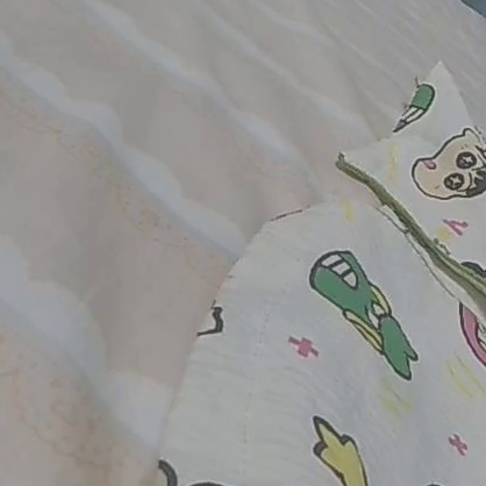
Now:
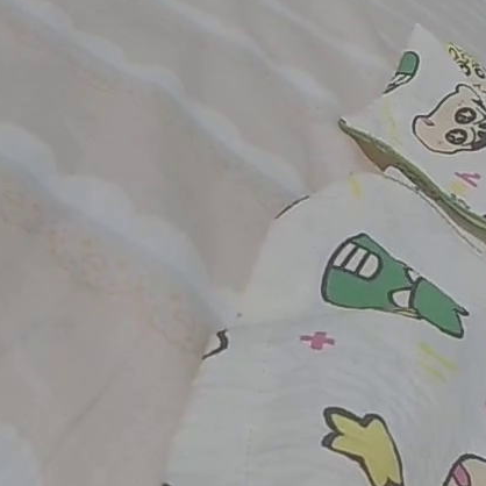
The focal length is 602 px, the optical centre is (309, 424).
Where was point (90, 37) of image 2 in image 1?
[27, 67]
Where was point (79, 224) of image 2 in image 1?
out of view
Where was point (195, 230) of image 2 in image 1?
[102, 300]
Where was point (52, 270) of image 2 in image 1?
out of view
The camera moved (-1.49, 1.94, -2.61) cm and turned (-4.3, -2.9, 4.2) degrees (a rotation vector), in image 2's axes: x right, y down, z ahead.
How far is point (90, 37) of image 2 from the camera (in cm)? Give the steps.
Same point in image 1: (27, 67)
Lens distortion: too large to triangulate
Depth by eye ≈ 20.9 cm
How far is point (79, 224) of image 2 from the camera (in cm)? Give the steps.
Same point in image 1: out of view, so can't triangulate
Depth by eye ≈ 15.8 cm
